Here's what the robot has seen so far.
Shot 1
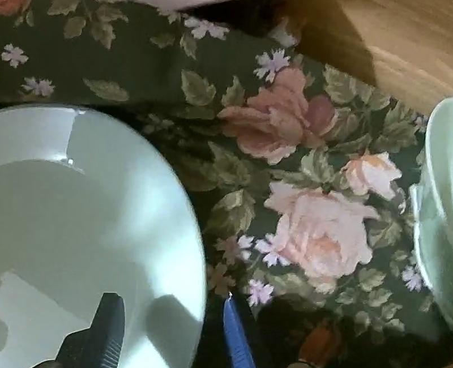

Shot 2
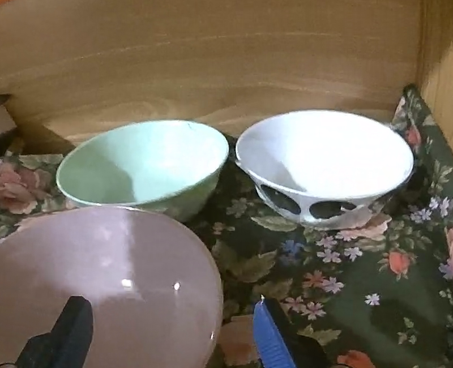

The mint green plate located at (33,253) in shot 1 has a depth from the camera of 14.0cm.
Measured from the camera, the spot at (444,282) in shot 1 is 12.6cm away.
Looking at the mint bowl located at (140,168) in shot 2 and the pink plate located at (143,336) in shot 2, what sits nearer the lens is the pink plate.
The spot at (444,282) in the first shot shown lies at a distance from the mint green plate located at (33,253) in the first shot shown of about 18.4cm.
